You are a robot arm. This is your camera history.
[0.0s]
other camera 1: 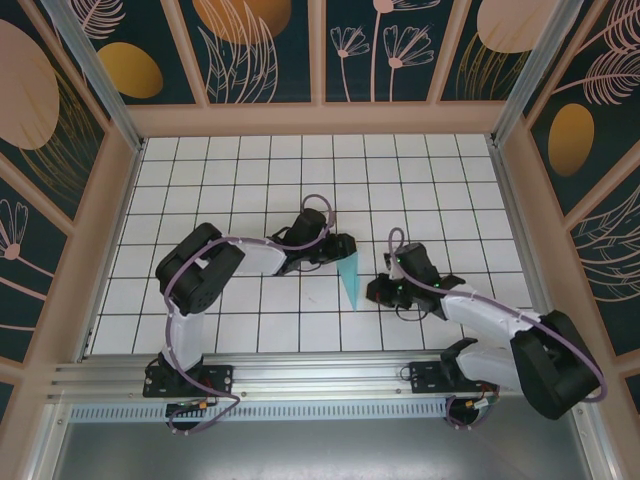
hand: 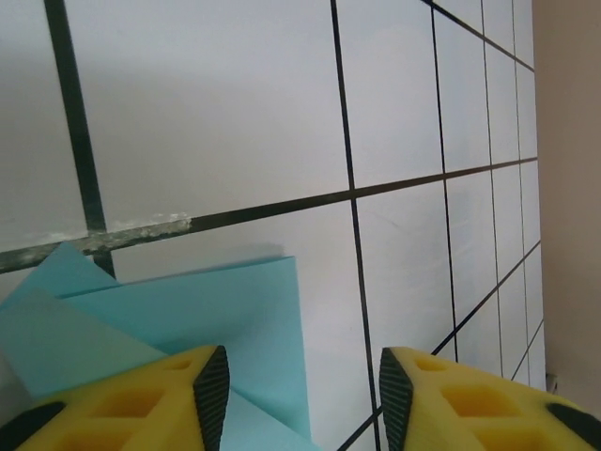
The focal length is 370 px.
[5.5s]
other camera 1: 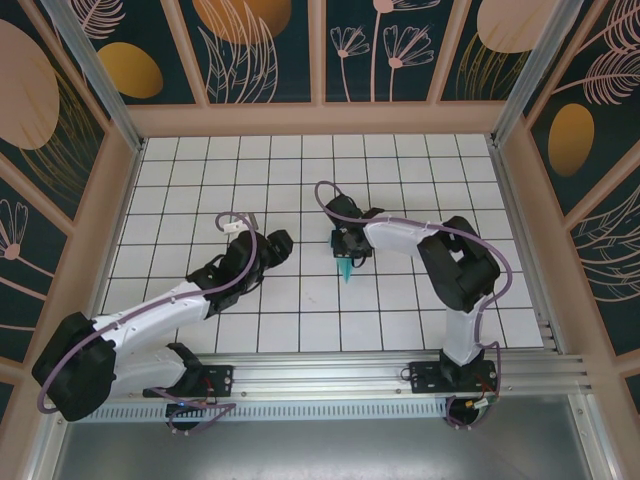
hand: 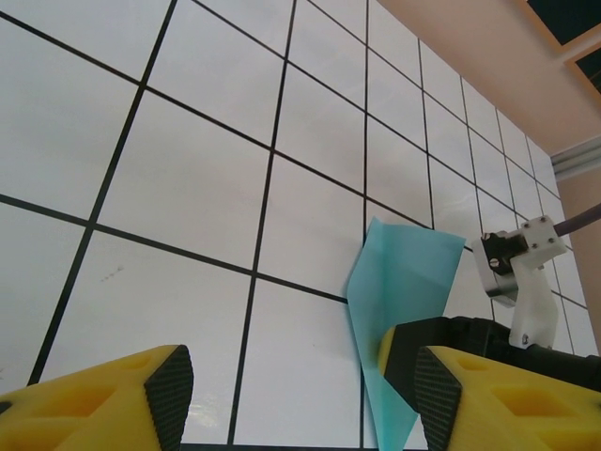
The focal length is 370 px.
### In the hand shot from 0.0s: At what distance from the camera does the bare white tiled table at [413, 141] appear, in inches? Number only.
7.7

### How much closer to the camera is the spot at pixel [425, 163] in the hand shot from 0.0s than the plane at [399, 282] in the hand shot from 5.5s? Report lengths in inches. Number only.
3.9

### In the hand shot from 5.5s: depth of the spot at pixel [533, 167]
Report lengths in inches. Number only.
25.1

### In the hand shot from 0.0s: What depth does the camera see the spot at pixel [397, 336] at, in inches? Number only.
7.2

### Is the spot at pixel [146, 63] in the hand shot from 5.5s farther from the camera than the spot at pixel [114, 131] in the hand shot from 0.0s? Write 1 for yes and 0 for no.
1

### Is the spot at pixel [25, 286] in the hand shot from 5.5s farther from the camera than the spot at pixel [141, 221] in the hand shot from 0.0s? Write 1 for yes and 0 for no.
1

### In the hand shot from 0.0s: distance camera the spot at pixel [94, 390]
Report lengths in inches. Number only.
2.8

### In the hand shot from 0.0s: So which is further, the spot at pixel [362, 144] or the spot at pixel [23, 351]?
spot at pixel [362, 144]

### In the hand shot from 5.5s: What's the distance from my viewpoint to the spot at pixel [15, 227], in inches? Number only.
6.9

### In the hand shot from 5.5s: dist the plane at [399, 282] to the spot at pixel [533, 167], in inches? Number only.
19.2

